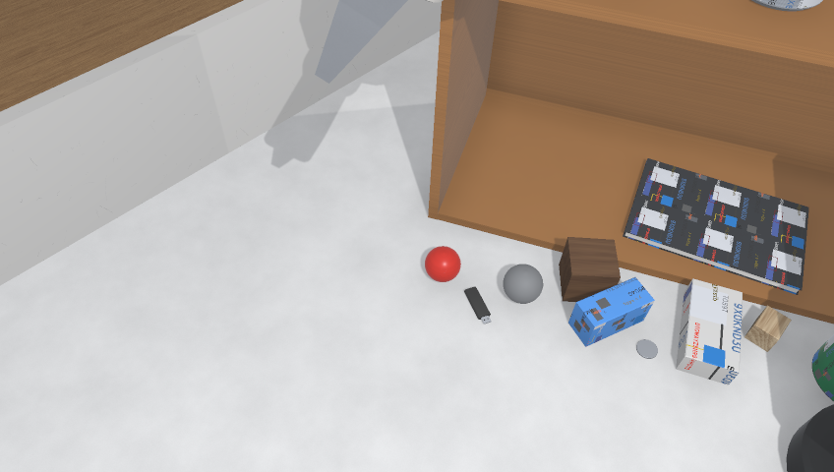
Q1. does the camera sit more than 100 cm from the block near (767,328)
Return a boolean.
A1. False

Q2. Does the camera see point (492,200) at a greater distance than the box near (710,331)? Return a boolean.
A2. True

Q3. What is the depth value of the book near (720,225), in centimeters? Reply in plain English.
A3. It's about 70.8 cm away.

Q4. camera to the ball near (522,283) distance pls
[centimeters] Reply in plain English.
A4. Roughly 63.4 cm.

